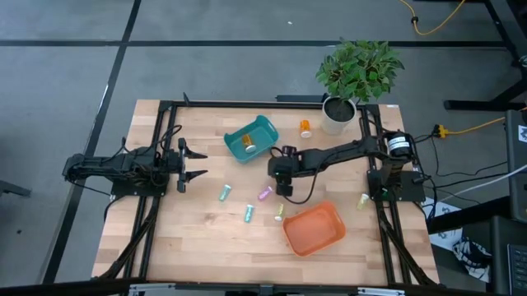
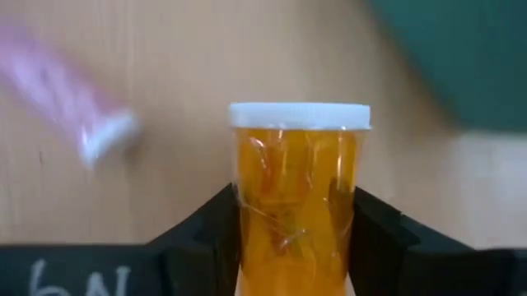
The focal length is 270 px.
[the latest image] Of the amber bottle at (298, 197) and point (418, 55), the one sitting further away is point (418, 55).
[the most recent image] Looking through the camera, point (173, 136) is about 0.125m away.
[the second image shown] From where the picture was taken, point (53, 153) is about 0.113m away.
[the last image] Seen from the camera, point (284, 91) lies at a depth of 0.140m.
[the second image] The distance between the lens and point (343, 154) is 0.078m.
